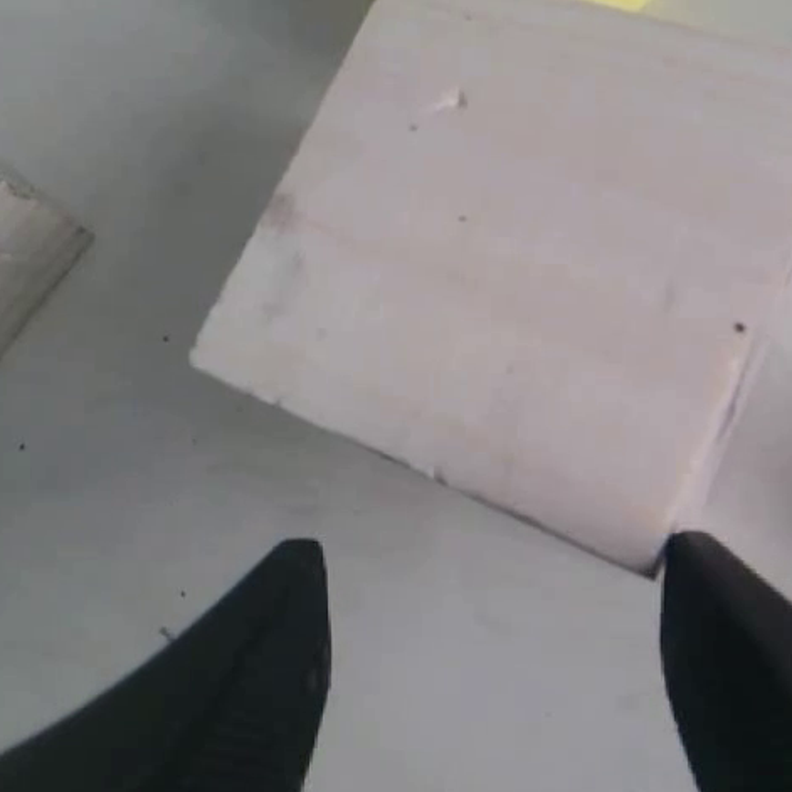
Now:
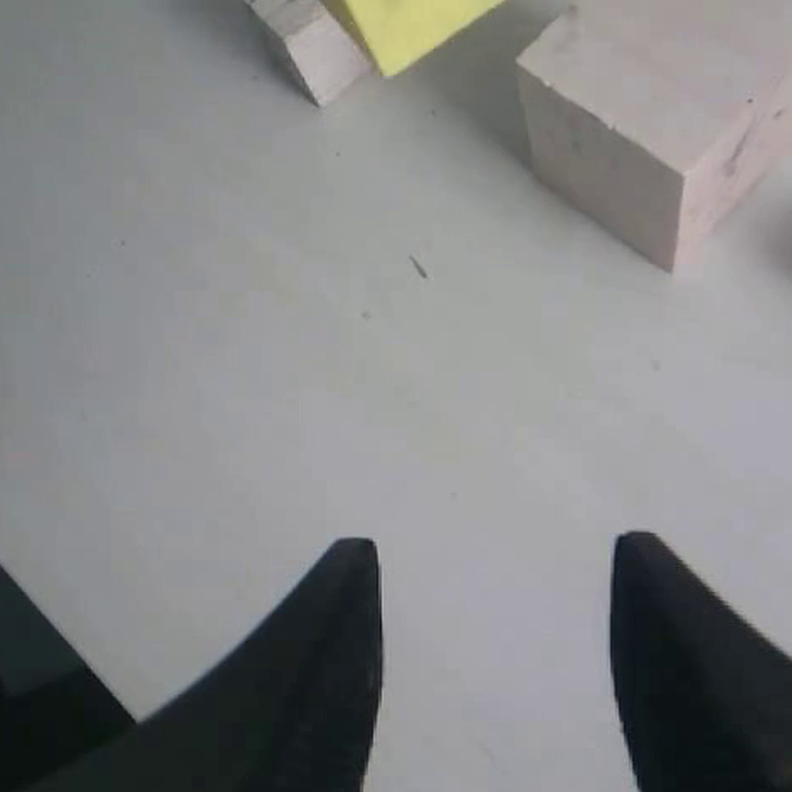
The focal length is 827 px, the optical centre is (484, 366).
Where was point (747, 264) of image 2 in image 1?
[772, 545]
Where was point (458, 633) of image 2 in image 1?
out of view
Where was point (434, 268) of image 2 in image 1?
hidden
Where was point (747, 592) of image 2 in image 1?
out of view
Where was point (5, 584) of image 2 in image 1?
out of view
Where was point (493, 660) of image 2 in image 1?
out of view
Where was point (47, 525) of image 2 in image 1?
out of view
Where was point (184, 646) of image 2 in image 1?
out of view
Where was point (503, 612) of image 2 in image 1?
out of view
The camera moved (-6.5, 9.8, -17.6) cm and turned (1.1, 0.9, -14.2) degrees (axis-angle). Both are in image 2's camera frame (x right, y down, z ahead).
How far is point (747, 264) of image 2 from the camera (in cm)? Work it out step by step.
Same point in image 1: (772, 545)
Lens distortion: small
With the camera's turn undone = (772, 545) rotated by (-1.1, -0.9, 14.2) degrees = (705, 624)
Shift in y = 624 - 264 = 360 px
Pixels from centre = 624 - 366 = 258 px
Depth = (focal length * move down - pixels from centre * move ahead) / shift = (827 * 9.8 - 258 * (-17.6)) / 360 = (8104.6 - (-4540.8)) / 360 = 12645.4 / 360 = 35.1 cm
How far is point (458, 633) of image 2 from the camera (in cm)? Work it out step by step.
Same point in image 1: out of view, so can't triangulate
Depth by eye: about 32.3 cm
